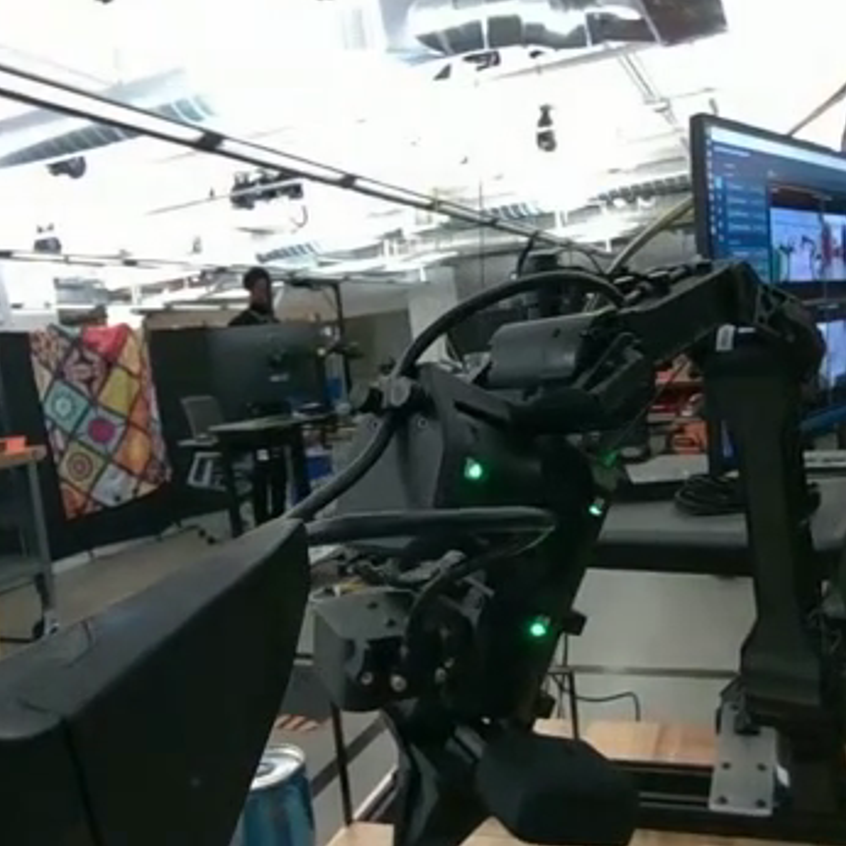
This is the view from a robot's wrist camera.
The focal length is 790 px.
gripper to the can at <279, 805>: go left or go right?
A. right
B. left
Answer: B
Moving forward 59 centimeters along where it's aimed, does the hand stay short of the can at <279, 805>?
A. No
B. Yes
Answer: A
